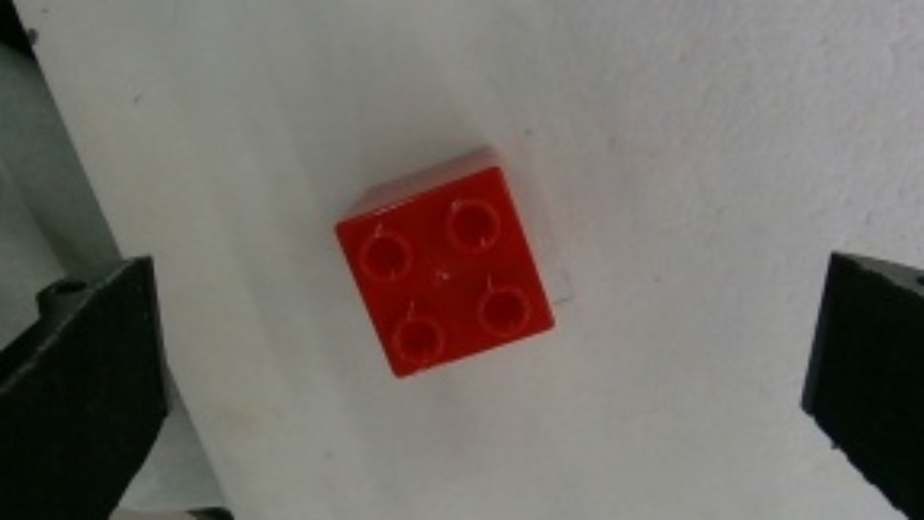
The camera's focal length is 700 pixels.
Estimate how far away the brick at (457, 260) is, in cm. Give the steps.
Real span ≈ 3.1 cm
Edge pixels: (361, 295), (524, 236)
Span in the image = √((524 - 361)² + (295 - 236)²) = 173 px
Distance = focal length × real span / span in the image = 700 × 3.1 / 173 = 12.5 cm
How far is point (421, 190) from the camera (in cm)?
12.3
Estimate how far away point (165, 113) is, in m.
0.157
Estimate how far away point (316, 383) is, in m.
0.171
